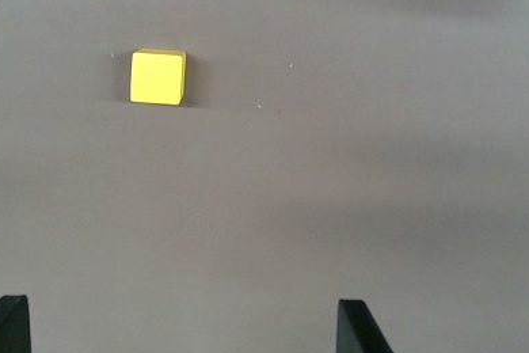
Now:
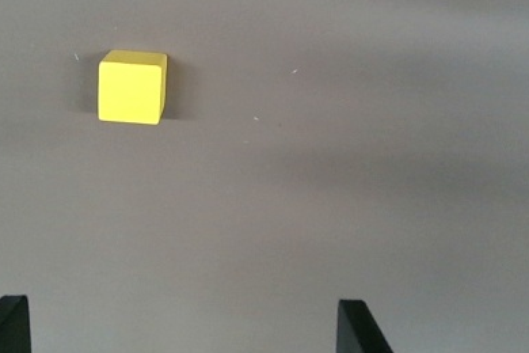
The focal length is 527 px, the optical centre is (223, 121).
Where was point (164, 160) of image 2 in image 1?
[182, 143]
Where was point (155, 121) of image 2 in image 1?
[176, 102]
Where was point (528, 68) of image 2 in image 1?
[484, 62]
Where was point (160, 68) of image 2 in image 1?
[181, 58]
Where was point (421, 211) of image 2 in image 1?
[403, 188]
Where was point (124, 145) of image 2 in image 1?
[148, 130]
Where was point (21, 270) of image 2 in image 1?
[56, 245]
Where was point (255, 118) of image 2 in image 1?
[258, 106]
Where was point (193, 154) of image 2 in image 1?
[206, 137]
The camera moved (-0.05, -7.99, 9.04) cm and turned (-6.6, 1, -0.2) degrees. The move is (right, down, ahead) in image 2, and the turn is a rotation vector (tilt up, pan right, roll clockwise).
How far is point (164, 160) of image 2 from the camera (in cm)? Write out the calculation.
Same point in image 1: (182, 143)
Lens distortion: small
Corrected for the turn = (182, 143) rotated by (6.6, -1, 0.2) degrees = (173, 82)
Shift in y = 82 - 160 = -78 px
Pixels from centre = 82 - 121 = -39 px
Depth = (focal length * move down - pixels from centre * move ahead) / shift = (527 * (-7.99) - (-39) * 9.04) / (-78) = (-4210.73 - (-352.56)) / (-78) = -3858.17 / (-78) = 49.5 cm
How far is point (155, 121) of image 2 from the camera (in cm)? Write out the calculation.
Same point in image 1: (176, 102)
Lens distortion: small
Corrected for the turn = (176, 102) rotated by (6.6, -1, 0.2) degrees = (166, 40)
Shift in y = 40 - 121 = -81 px
Pixels from centre = 40 - 121 = -81 px
Depth = (focal length * move down - pixels from centre * move ahead) / shift = (527 * (-7.99) - (-81) * 9.04) / (-81) = (-4210.73 - (-732.24)) / (-81) = -3478.49 / (-81) = 42.9 cm
